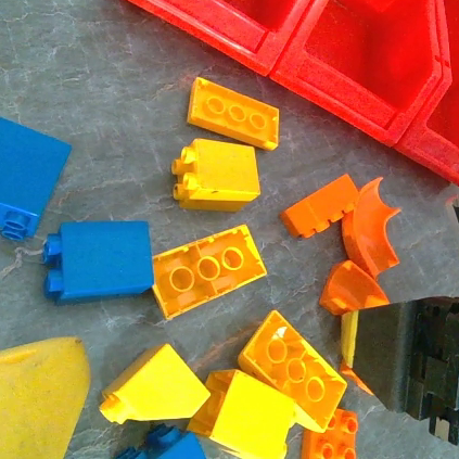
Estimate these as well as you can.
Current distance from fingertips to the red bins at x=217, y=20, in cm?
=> My estimate: 24.1 cm.
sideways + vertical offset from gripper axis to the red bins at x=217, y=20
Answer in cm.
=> Shift 5.0 cm left and 5.7 cm up.
